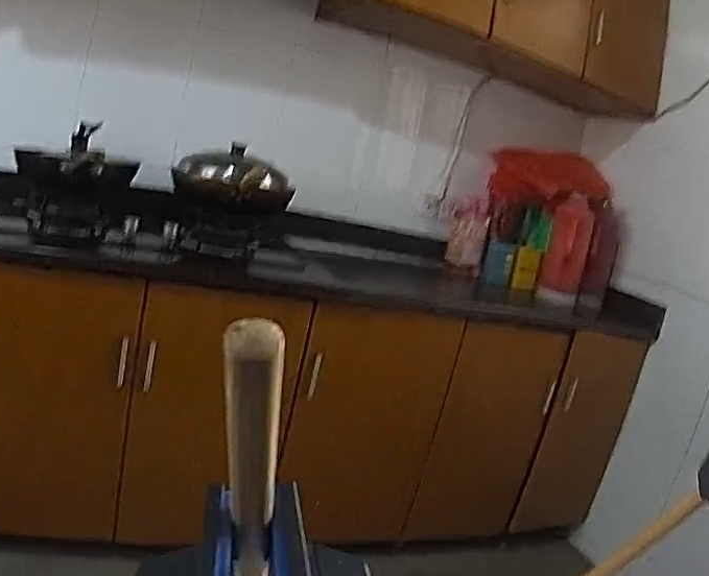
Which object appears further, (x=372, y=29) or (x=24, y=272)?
(x=372, y=29)

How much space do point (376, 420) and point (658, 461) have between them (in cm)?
97.7

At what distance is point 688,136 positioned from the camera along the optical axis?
74.11 inches

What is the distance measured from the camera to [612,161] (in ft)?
7.209

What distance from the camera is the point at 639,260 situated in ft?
6.700

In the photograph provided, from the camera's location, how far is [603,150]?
7.380 ft

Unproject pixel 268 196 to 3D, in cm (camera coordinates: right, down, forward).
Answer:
(-20.4, -22.4, 154.5)

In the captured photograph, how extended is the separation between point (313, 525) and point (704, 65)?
1888 mm

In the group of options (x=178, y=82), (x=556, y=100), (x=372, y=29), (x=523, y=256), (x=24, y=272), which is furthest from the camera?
(x=556, y=100)

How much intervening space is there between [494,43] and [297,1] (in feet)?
1.973

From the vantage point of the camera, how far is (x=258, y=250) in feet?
5.380

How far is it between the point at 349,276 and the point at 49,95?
0.977 m

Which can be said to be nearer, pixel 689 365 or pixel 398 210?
pixel 689 365

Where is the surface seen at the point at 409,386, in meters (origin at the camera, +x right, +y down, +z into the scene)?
(0.141, 0.244, 1.599)

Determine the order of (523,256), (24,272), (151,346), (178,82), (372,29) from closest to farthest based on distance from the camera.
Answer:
1. (24,272)
2. (151,346)
3. (178,82)
4. (372,29)
5. (523,256)

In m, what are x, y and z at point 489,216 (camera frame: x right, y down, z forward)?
(0.457, -0.243, 2.133)

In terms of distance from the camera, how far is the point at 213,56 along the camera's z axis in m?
1.769

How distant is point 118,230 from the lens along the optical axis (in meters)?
1.426

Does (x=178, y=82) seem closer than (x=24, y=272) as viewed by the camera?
No

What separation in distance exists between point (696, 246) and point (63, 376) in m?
1.831

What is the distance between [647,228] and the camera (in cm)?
202.3

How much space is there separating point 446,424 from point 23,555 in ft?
3.738

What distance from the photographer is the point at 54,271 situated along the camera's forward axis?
119.8cm
